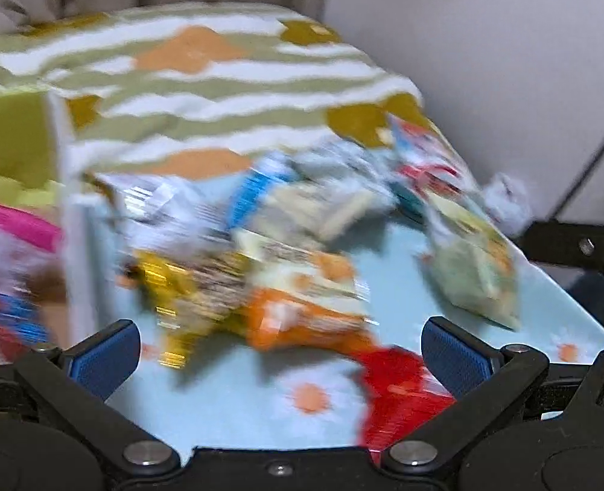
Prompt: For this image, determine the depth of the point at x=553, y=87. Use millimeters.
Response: Maybe 816 millimetres.

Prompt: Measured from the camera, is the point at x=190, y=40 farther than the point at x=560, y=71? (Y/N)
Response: Y.

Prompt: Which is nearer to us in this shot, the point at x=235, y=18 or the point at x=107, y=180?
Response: The point at x=107, y=180 is nearer the lens.

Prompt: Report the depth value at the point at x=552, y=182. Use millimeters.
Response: Depth: 893 millimetres.

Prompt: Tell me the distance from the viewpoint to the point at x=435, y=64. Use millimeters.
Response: The camera is 1102 millimetres from the point at x=435, y=64.

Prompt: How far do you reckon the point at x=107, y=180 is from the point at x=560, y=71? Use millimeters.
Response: 895 millimetres

